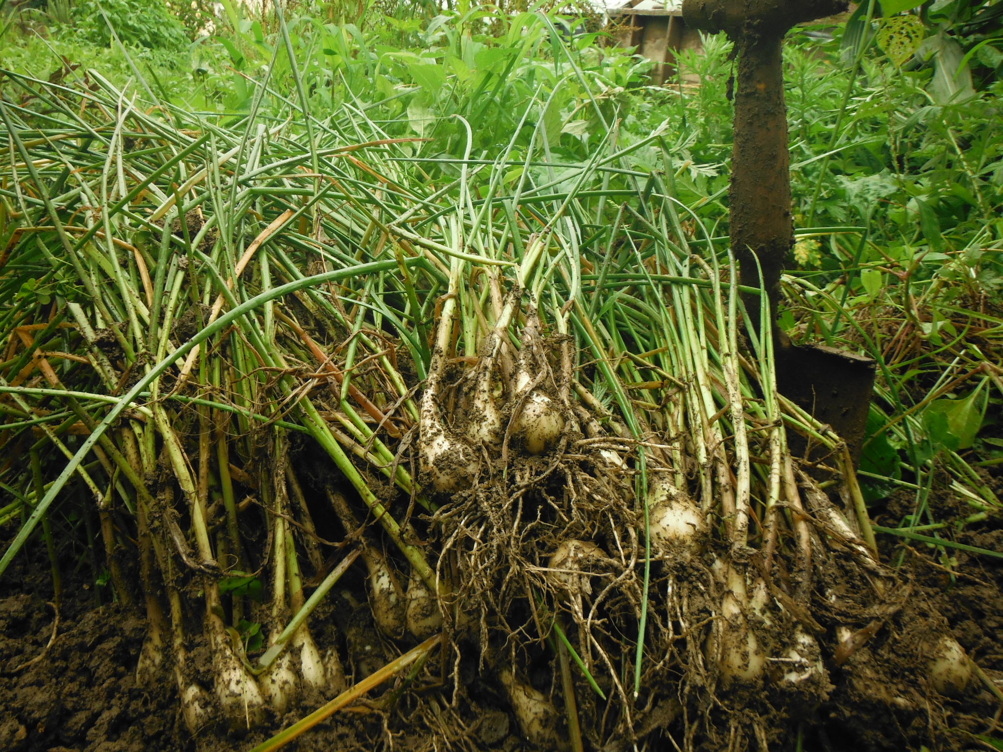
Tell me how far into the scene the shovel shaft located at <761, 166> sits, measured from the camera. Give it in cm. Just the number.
36.3
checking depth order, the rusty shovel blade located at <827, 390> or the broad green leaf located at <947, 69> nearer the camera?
rusty shovel blade
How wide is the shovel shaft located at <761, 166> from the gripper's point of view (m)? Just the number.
0.030
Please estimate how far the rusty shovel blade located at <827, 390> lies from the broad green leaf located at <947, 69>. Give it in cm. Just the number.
42.9
